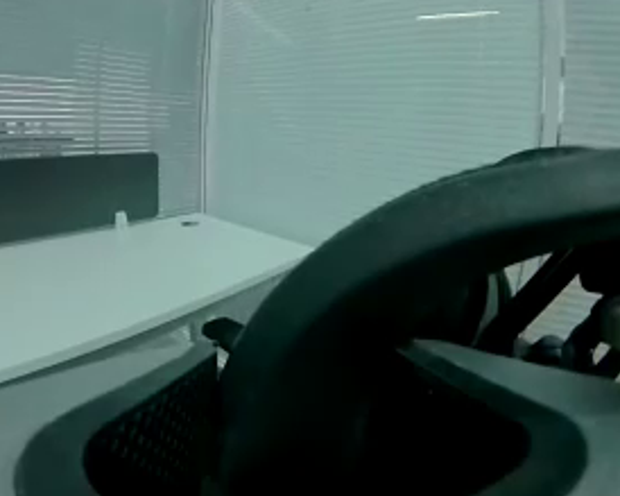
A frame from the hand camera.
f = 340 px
distance camera the point at (580,46) Answer: 0.547 metres
is the point at (200,91) behind the point at (277,420) depth-wise Answer: yes
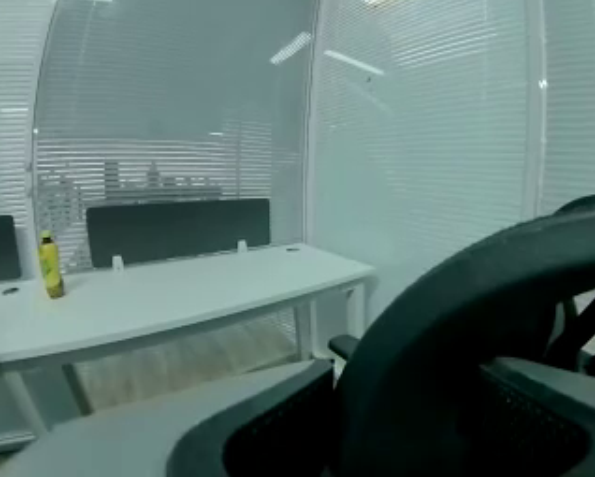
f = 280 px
distance camera the point at (543,238) Answer: 0.050 metres
is the point at (186,23) behind the point at (504,27) depth-wise Answer: yes
